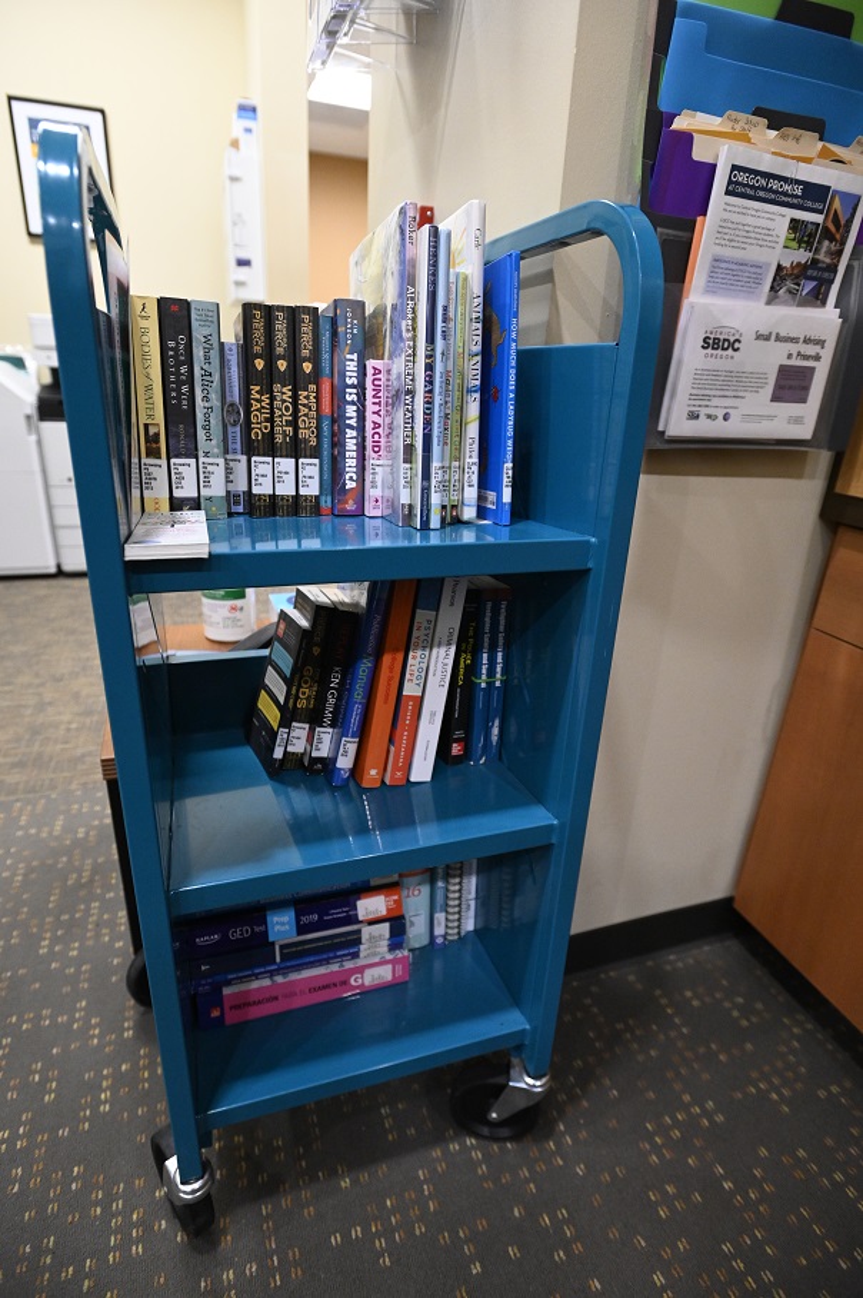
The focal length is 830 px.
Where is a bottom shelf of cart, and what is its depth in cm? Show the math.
Location: (359, 1038)
Endpoints: (199, 1090), (507, 992)
Span in pixels = sqrt((507 - 199)^2 + (1090 - 992)^2) = 323 px
Actual span: about 38.9 cm
Distance = focal length * actual span / span in pixels = 830 * 38.9 / 323 = 100.0 cm
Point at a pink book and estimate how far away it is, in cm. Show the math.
Location: (310, 987)
Endpoints: (225, 1007), (409, 965)
Span in pixels = sqrt((409 - 225)^2 + (1007 - 965)^2) = 189 px
Actual span: about 24.0 cm
Distance = focal length * actual span / span in pixels = 830 * 24.0 / 189 = 105.4 cm
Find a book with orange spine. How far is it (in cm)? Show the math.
Location: (385, 688)
Endpoints: (365, 788), (407, 579)
Span in pixels = sqrt((407 - 365)^2 + (788 - 579)^2) = 213 px
Actual span: about 24.1 cm
Distance = focal length * actual span / span in pixels = 830 * 24.1 / 213 = 93.9 cm
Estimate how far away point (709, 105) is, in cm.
86.7
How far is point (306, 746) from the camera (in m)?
0.974
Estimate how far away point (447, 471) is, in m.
0.829
